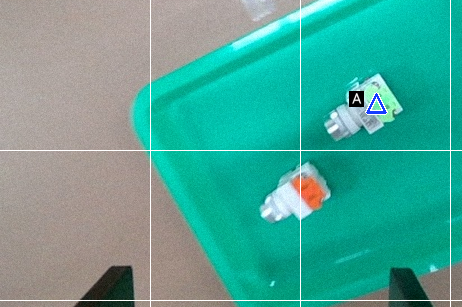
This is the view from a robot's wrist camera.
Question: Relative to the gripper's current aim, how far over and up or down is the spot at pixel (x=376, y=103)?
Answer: right 8.0 cm / up 5.3 cm

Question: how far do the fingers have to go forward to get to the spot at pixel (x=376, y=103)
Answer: roughly 19.9 cm

